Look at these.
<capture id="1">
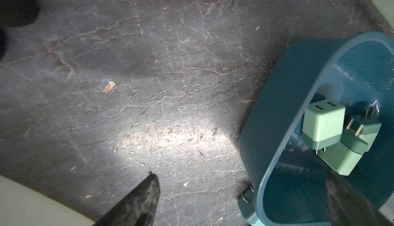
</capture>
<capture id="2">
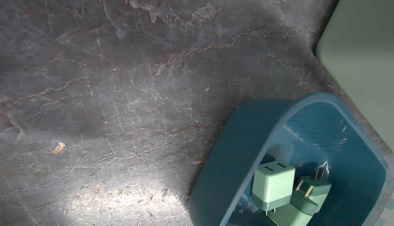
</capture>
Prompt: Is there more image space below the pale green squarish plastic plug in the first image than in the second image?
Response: yes

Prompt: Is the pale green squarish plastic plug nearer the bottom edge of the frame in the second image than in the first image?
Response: yes

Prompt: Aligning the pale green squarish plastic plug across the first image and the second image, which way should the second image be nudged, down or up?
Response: up

